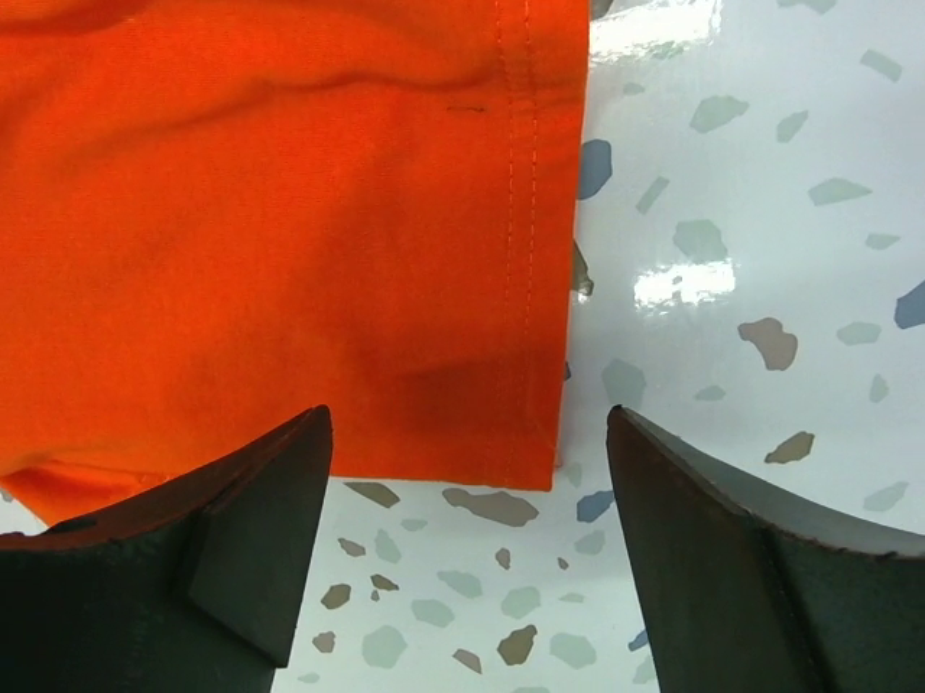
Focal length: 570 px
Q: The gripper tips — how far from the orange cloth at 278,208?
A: 7.9 cm.
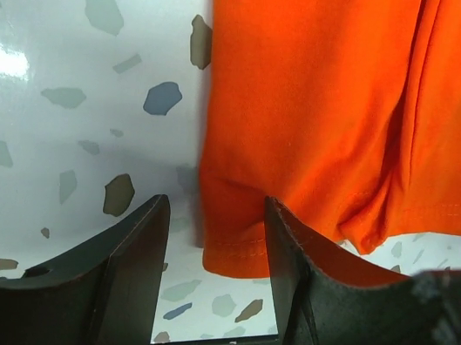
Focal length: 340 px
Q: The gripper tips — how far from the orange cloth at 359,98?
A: 7.9 cm.
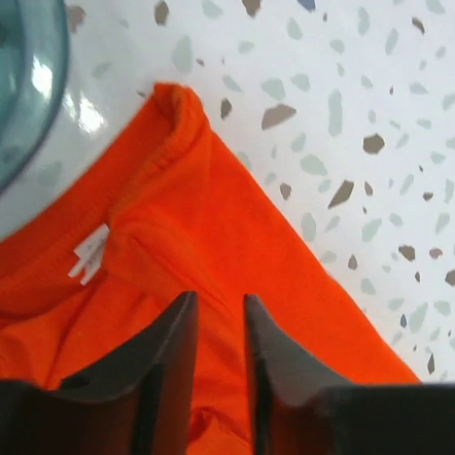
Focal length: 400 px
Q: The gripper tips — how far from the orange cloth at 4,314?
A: 14.2 cm.
